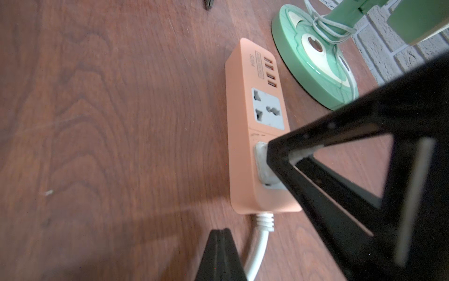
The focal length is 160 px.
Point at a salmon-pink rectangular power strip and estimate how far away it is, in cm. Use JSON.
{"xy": [258, 121], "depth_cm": 12.3}
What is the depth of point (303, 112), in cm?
22.0
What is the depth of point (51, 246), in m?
0.07
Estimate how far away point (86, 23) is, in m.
0.11
